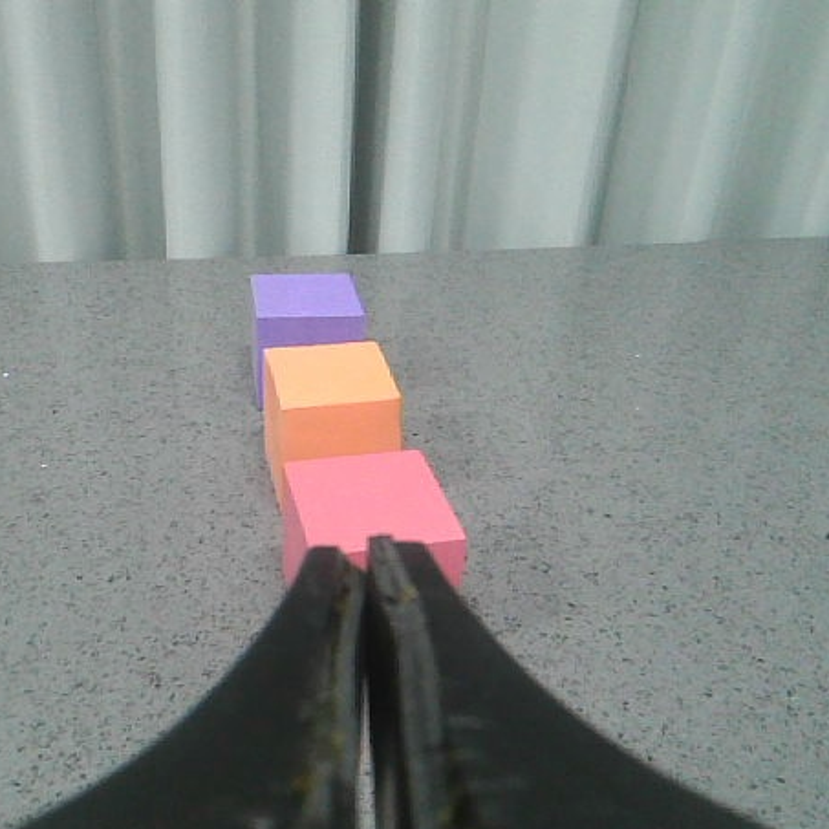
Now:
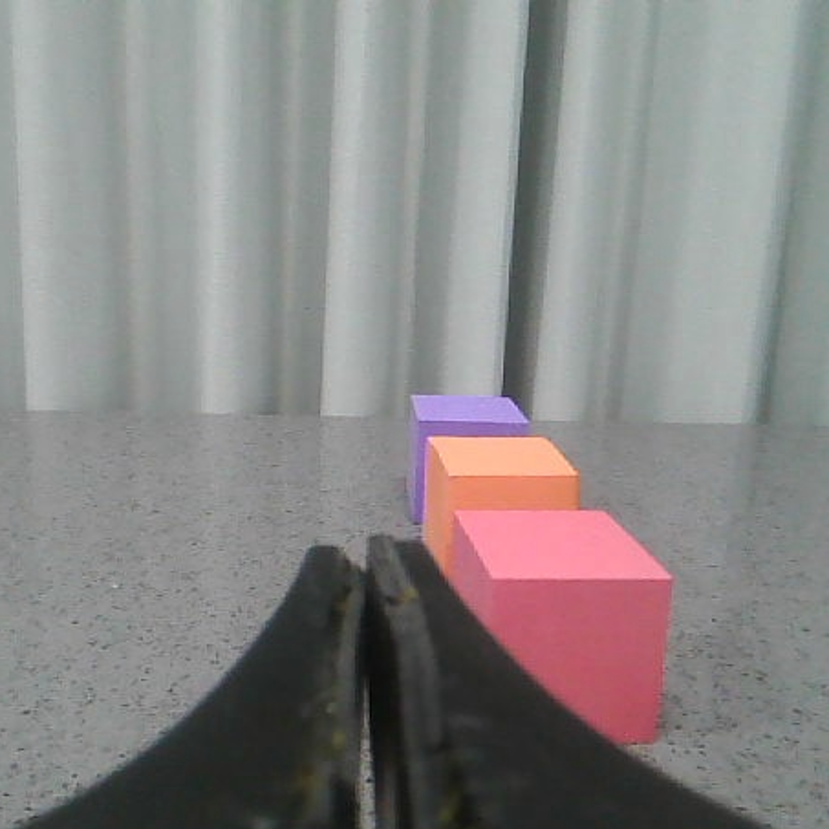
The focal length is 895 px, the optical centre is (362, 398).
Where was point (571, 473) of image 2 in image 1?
[396, 393]
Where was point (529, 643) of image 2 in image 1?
hidden
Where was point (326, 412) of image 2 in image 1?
[171, 255]
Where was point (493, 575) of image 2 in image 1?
hidden
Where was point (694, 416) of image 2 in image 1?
[531, 239]
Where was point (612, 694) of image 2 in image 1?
hidden
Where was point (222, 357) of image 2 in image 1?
[53, 204]
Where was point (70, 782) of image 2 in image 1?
out of view
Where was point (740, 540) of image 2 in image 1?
[551, 407]
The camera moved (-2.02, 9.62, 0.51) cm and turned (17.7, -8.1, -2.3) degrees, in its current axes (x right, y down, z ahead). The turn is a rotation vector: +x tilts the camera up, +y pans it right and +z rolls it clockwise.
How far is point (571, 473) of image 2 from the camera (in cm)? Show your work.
In image 1: (396, 393)
Lens distortion: small
With the camera's turn undone = (396, 393) rotated by (-17.7, 8.1, 2.3) degrees = (524, 685)
Shift in y = 685 - 473 = 212 px
Pixels from centre = 685 - 398 = 287 px
Depth = (focal length · move down - pixels from centre · move ahead) / shift = (895 · 9.62 - 287 · 0.51) / 212 = (8609.9 - 146.37) / 212 = 8463.53 / 212 = 39.9 cm
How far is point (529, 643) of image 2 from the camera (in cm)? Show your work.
In image 1: hidden, so can't triangulate
Depth ≈ 29.2 cm
